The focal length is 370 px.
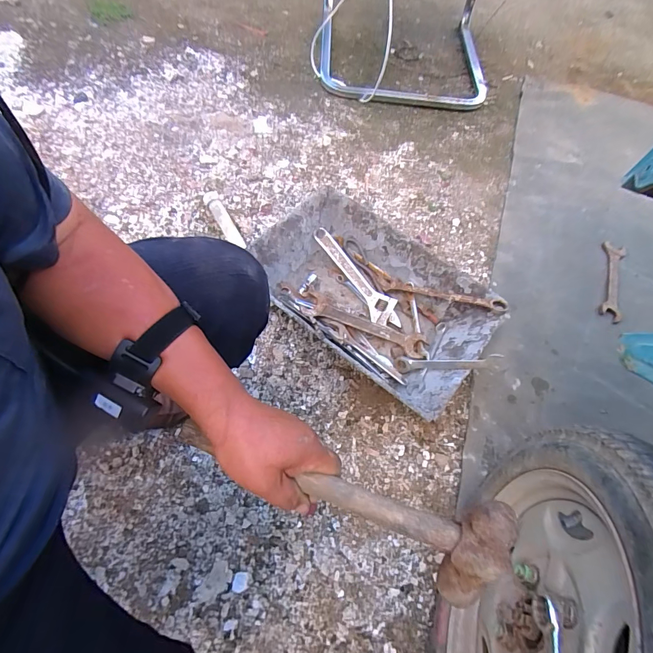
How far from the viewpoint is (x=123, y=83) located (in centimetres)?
113.5

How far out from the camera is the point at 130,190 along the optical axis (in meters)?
0.94

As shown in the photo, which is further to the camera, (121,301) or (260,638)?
(260,638)

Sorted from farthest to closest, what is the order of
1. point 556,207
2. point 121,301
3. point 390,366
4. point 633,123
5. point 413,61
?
point 413,61, point 633,123, point 556,207, point 390,366, point 121,301

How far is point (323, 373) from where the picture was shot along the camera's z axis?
0.76 metres

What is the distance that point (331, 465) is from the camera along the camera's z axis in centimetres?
34.1

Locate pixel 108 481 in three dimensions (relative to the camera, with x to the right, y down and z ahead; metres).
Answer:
(-0.368, 0.262, 0.625)

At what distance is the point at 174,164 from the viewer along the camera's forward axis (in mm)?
991

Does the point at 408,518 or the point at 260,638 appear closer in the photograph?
the point at 408,518

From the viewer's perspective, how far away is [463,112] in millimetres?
1124

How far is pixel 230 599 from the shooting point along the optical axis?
1.845ft

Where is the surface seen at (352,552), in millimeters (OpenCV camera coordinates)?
(43, 374, 612)

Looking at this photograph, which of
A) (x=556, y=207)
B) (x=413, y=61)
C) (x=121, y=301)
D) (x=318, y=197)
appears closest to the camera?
(x=121, y=301)

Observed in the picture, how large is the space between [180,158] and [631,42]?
1.63 metres

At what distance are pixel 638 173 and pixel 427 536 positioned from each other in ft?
1.75

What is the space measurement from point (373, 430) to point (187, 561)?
0.38 m

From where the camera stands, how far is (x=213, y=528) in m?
0.61

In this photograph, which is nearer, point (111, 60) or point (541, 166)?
point (541, 166)

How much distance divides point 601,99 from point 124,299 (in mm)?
1527

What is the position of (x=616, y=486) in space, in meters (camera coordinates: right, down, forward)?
(0.264, 0.145, 0.336)

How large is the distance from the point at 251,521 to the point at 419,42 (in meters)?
1.50

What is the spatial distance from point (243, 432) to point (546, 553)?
38.5 cm

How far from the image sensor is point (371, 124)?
1.09m
